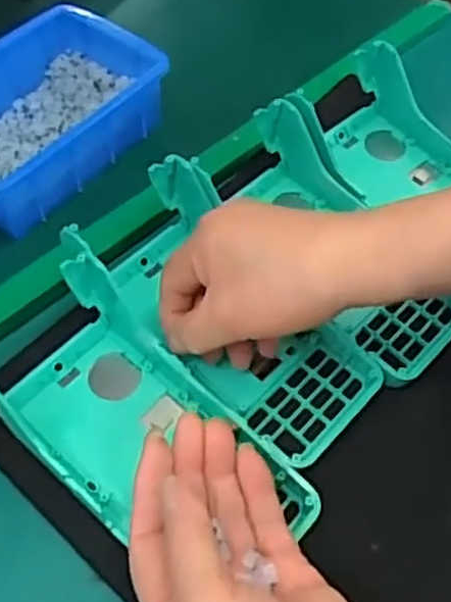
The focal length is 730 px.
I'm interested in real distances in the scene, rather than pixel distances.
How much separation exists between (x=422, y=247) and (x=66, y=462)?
19.6 cm

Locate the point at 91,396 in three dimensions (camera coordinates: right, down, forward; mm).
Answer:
(-68, 48, 381)

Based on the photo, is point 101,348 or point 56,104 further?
point 56,104

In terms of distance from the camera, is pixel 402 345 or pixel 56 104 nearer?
pixel 402 345

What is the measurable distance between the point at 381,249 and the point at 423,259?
0.019 metres

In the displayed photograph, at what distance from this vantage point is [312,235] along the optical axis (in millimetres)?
326

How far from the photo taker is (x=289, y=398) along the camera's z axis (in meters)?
0.389

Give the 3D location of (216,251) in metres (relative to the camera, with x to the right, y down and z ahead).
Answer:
(-0.004, -0.023, 0.333)

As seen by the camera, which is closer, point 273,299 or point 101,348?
point 273,299

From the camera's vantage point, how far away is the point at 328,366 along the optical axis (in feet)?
1.310

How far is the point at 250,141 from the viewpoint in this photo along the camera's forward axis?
1.548ft

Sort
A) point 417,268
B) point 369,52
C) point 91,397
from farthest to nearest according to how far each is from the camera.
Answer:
point 369,52 > point 91,397 > point 417,268

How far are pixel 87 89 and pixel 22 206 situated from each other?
0.110 meters

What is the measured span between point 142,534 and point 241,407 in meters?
0.095

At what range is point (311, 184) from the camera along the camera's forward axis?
455 millimetres

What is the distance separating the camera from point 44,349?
15.64 inches

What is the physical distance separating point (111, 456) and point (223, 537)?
8.1 cm

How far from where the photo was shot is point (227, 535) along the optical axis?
0.313 meters

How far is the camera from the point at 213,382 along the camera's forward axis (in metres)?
0.384

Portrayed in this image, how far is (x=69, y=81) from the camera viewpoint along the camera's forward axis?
48.2 cm

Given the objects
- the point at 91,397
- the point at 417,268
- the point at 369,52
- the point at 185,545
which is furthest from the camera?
the point at 369,52

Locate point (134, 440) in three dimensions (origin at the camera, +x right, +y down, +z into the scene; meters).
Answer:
(-0.045, 0.068, 0.373)

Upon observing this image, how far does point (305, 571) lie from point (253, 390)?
0.103 meters
